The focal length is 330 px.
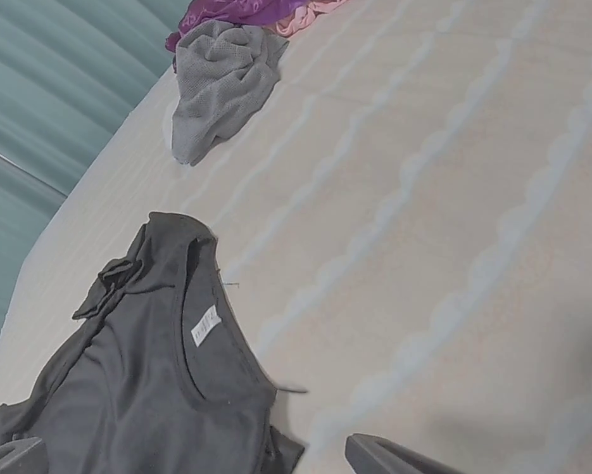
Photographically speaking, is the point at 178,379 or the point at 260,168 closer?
the point at 178,379

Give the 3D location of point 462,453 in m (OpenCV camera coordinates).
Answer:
(0.079, 0.088, 0.125)

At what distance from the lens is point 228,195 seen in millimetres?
343

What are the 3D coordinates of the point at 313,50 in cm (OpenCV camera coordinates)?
(3.4, -24.2, 41.8)

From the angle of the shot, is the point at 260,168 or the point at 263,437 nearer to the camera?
the point at 263,437

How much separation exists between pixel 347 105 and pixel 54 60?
1519 mm

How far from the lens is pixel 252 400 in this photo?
0.18 meters

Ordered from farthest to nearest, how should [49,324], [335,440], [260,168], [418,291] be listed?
[49,324], [260,168], [418,291], [335,440]

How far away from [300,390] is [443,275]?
10.2 centimetres

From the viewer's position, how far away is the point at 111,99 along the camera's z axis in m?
1.34

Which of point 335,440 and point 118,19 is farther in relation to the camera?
point 118,19

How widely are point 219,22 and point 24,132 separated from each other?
141.3 centimetres

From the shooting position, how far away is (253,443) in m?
0.15

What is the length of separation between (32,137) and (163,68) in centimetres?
72.5

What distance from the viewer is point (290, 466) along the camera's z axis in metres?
0.15

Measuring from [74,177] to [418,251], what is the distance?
1.73 m

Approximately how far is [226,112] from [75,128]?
138.2cm

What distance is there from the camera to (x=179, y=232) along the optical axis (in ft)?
1.11

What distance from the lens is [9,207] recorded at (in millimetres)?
1297

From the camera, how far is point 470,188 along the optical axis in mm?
196

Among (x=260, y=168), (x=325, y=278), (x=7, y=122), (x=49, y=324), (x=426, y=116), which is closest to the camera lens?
(x=325, y=278)

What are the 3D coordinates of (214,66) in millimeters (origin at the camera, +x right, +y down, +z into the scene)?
(-92, -222, 396)

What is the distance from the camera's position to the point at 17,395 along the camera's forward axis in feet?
1.37
